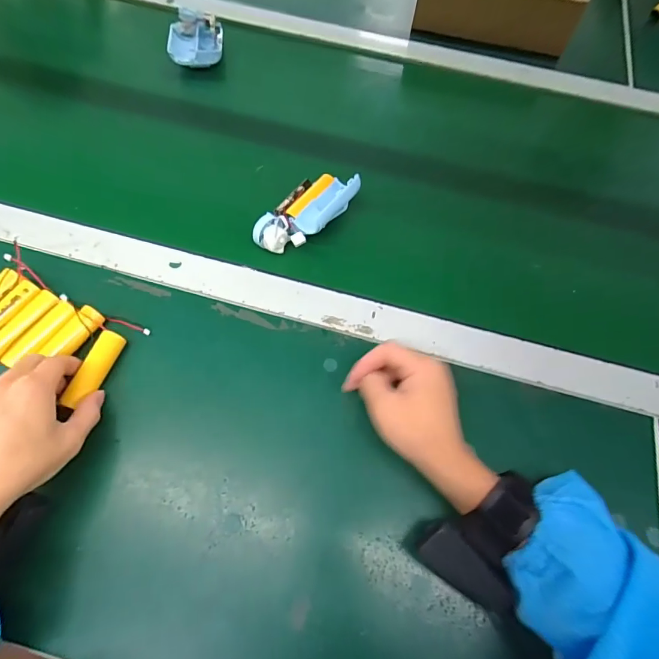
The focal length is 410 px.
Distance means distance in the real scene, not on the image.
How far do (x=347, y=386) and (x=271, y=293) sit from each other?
13.0 centimetres

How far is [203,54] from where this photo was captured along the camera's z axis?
21.82 inches

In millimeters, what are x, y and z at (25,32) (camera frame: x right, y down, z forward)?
(-705, -690, 960)

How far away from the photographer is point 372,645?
0.301 meters

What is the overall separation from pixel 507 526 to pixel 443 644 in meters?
0.104

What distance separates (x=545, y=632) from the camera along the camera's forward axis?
0.270 m

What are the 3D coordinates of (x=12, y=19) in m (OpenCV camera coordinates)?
(-0.724, -0.708, 0.944)

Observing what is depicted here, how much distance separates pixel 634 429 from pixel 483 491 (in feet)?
0.631

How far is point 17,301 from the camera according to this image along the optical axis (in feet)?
1.242

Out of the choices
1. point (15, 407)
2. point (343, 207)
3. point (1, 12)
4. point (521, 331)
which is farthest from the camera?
point (1, 12)

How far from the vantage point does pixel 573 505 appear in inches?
11.53

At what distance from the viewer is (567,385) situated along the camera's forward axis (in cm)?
47.4

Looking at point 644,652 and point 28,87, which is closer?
point 644,652

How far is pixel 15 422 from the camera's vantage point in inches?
10.79

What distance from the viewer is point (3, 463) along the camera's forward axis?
0.266 m

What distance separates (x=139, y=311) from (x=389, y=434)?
26.2cm

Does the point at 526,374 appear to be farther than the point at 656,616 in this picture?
Yes

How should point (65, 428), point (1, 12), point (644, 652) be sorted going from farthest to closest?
point (1, 12)
point (65, 428)
point (644, 652)

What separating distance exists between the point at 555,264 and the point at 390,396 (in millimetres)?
302

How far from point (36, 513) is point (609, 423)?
19.06 inches

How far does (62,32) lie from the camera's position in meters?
0.963

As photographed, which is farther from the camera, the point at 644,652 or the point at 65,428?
the point at 65,428

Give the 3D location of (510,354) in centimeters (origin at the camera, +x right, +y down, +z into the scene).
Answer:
(21.7, 3.1, 49.6)
